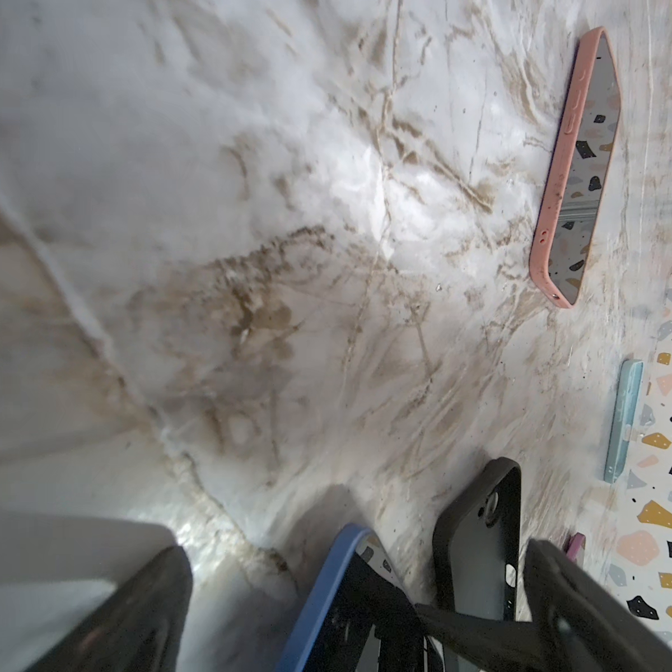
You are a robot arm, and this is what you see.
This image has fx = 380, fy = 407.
Q1. In this picture, the phone @ (590, 115) is left of the gripper or right? Use a full sentence.
A1. From the hand's current position, the phone @ (590, 115) is to the right.

Q2. Is the pink case @ (590, 43) right of the gripper or left of it? Use a full sentence.
A2. The lateral correction needed for the pink case @ (590, 43) is to the right.

Q3. Compute the distance along the gripper's forward axis from the finger tips to the phone @ (590, 115). A rough figure will do. Use a full sentence.
A3. The remaining forward travel before the fingers are even with the phone @ (590, 115) is 206 mm.

Q4. depth of the pink case @ (590, 43)
A rough figure will do. Use a full sentence.
A4. From the lens, the pink case @ (590, 43) is about 226 mm away.

Q5. In the wrist image, what vertical offset does the pink case @ (590, 43) have from the end effector's pointing axis? A rough figure will do. Use a full sentence.
A5. The vertical component of the pink case @ (590, 43)'s offset from the gripper axis, in the wrist image, is 141 mm up.

